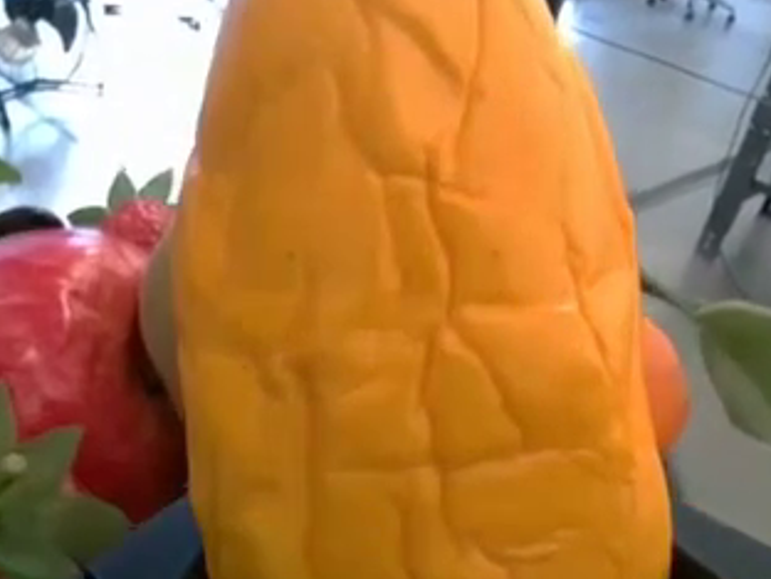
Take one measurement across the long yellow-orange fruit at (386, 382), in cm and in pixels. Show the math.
Actual size ≈ 4.2 cm
Edges: (183, 399), (638, 361)
Apparent size = √((638 − 183)² + (399 − 361)²) = 457 px
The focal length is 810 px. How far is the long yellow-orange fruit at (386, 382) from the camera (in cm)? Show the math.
Depth = focal length × actual size / apparent size = 810 × 4.2 / 457 = 7.4 cm
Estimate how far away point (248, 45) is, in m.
0.071
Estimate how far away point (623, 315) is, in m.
0.074
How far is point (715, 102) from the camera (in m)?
4.302
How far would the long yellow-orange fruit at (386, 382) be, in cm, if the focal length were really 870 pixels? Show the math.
Depth = focal length × actual size / apparent size = 870 × 4.2 / 457 = 8.0 cm
